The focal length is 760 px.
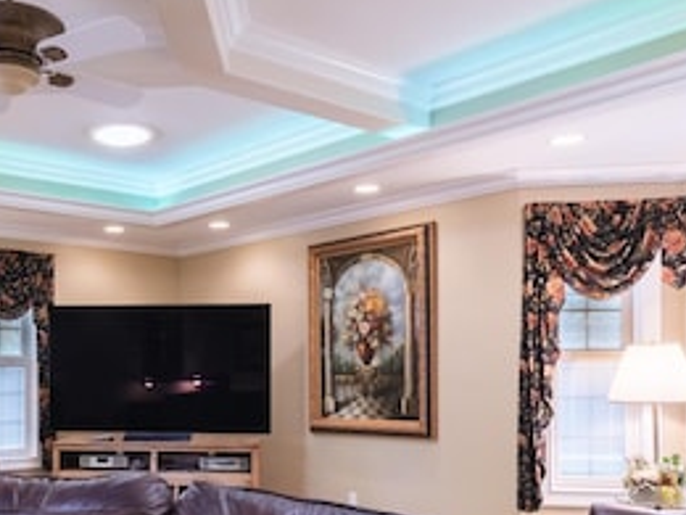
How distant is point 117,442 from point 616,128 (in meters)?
3.90

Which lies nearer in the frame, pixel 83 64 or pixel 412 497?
pixel 83 64

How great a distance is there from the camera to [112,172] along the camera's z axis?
5653 mm

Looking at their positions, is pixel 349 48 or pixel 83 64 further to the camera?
pixel 349 48

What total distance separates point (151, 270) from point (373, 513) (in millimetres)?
5489

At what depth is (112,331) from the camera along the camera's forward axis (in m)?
5.76

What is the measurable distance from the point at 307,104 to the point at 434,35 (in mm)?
632

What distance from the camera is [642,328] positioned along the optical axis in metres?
5.09

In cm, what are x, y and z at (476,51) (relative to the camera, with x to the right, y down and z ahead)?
(58, -94, 402)

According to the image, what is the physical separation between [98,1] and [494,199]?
2.91 meters

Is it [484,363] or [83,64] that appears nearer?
[83,64]

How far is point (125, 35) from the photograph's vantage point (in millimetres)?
2747

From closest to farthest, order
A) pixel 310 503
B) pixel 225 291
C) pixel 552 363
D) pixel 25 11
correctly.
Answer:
pixel 310 503 → pixel 25 11 → pixel 552 363 → pixel 225 291

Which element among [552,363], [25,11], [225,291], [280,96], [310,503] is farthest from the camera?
[225,291]

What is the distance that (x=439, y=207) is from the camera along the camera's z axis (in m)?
5.45

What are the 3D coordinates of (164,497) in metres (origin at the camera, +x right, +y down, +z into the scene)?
(-0.42, 0.57, 1.70)

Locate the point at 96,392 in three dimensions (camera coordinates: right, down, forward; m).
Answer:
(-1.96, 1.06, 5.66)

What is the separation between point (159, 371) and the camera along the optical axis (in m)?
5.77

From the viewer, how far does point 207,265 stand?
689cm

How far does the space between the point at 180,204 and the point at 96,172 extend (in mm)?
678

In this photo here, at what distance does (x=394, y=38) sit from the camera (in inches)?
148

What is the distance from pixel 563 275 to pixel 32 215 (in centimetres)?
368

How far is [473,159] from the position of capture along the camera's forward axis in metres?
4.74
